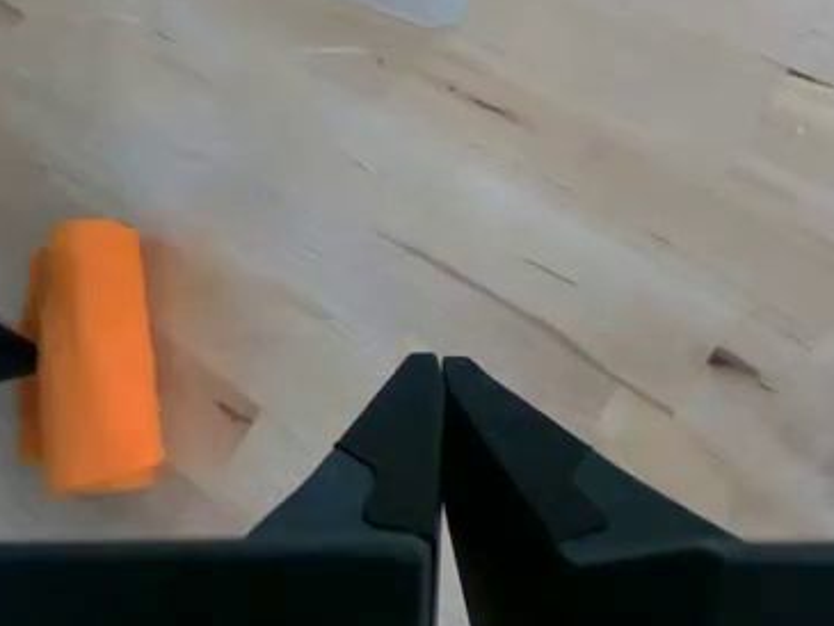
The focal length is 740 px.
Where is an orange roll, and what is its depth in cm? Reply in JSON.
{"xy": [87, 403], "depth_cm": 30.1}
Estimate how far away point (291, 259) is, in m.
0.314
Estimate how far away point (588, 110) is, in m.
0.286
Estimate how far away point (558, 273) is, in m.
0.280
